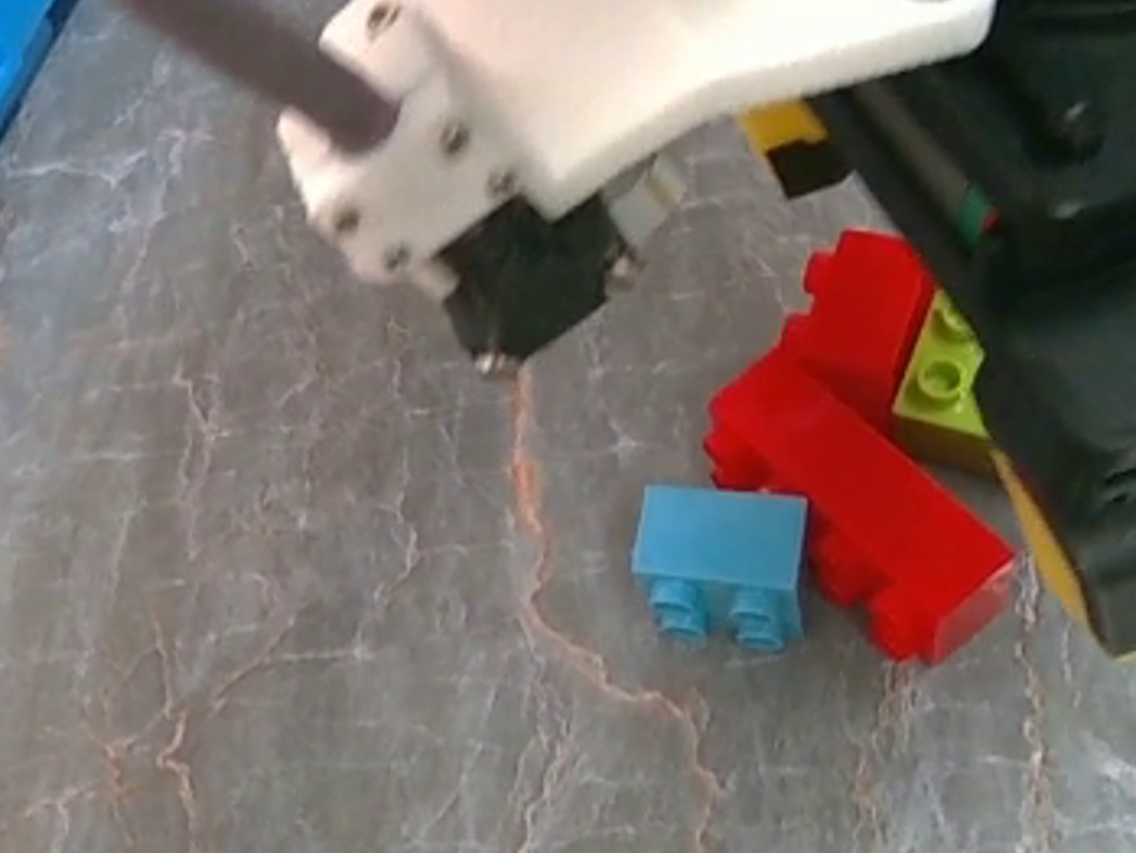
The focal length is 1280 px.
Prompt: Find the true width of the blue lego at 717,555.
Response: approx. 3cm

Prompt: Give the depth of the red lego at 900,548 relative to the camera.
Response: approx. 24cm

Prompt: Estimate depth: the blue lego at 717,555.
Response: approx. 25cm

